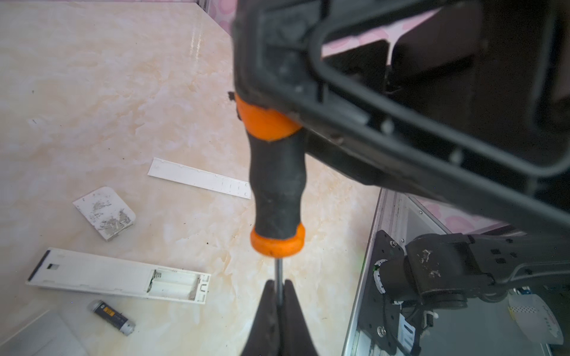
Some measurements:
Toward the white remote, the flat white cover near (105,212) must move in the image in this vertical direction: down.
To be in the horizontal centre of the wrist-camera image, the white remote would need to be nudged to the right.
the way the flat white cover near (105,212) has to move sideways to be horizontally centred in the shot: right.
